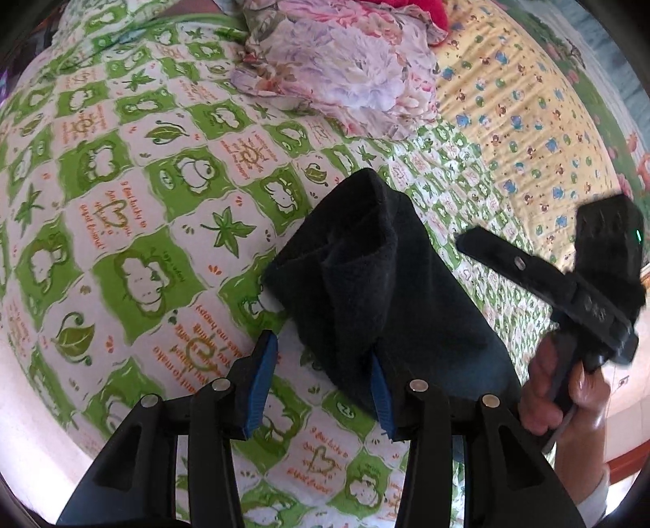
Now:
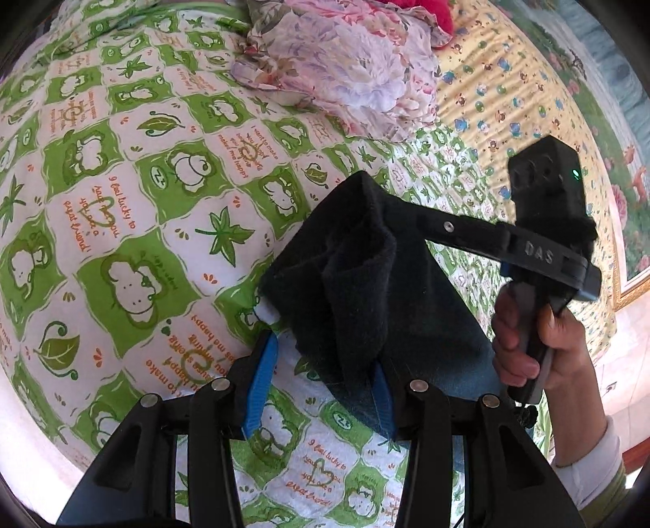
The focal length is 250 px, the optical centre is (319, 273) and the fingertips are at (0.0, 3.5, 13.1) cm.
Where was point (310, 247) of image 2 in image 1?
[311, 242]
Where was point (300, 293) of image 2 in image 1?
[301, 285]
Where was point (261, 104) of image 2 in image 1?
[261, 110]
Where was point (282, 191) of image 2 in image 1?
[282, 190]
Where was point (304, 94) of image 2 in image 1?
[302, 98]
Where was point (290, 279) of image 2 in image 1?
[291, 271]
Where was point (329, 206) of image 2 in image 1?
[330, 204]
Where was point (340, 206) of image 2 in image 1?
[340, 205]
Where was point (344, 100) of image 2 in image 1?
[343, 102]
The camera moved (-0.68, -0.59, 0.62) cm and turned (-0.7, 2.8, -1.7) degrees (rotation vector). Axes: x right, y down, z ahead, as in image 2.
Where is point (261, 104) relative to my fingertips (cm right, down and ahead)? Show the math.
Same point in image 1: (261, 110)
Lens distortion: too large to triangulate
Depth ≈ 15.9 cm
Right of the camera ≈ -4.6 cm
Down from the camera ≈ -13.1 cm
From the fingertips = (right, down, depth) - fingertips = (-4.6, -13.1, 15.9) - (0.0, 3.5, 13.1) = (-4.6, -16.6, 2.8) cm
Would the fingertips close on that exact spot? no
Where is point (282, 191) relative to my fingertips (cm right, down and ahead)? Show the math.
Same point in image 1: (282, 190)
Lens distortion: small
Corrected for the turn = (282, 190) rotated by (0.7, -2.8, 1.7) degrees = (272, 185)
Disparity in x = 272 - 282 = -10 px
Pixels from centre = 272 - 319 = -47 px
Depth = (focal length · move right - pixels from centre · move ahead) / disparity = (250 · (-0.68) - (-47) · 0.62) / (-10) = (-170 - (-29.14)) / (-10) = -140.86 / (-10) = 14.1 cm
Right of the camera ≈ -2.2 cm
Down from the camera ≈ -4.8 cm
From the fingertips = (right, down, depth) - fingertips = (-2.2, -4.8, 14.1) - (0.0, 3.5, 13.1) = (-2.2, -8.3, 1.0) cm
Would the fingertips close on that exact spot? no
